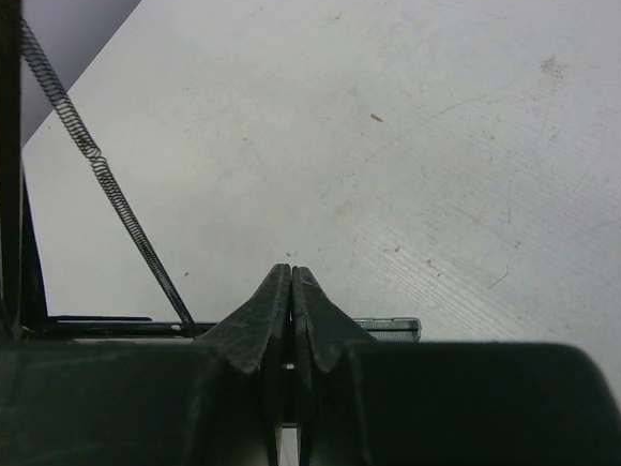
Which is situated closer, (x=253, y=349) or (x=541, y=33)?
(x=253, y=349)

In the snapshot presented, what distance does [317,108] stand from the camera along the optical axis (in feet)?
1.209

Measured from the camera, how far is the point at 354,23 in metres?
0.383

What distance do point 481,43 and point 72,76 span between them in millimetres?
537

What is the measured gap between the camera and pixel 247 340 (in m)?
0.083

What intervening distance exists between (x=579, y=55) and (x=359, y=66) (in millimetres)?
164

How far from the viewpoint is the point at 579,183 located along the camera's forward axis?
271mm

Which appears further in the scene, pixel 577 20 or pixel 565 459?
pixel 577 20

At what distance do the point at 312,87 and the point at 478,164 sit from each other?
164 mm

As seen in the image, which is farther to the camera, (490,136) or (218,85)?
(218,85)

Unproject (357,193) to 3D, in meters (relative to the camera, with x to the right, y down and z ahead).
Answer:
(0.036, -0.031, 0.329)

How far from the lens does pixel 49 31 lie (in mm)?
531

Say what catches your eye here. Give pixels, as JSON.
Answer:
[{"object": "thin spring", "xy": [97, 171]}, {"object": "staples", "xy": [392, 325]}]

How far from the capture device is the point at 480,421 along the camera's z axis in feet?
0.101

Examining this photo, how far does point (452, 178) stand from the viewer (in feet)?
0.997

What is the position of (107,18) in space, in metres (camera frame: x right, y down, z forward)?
(-0.283, -0.299, 0.568)

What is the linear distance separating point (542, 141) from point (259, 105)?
0.786 feet

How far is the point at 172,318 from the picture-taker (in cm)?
35.6
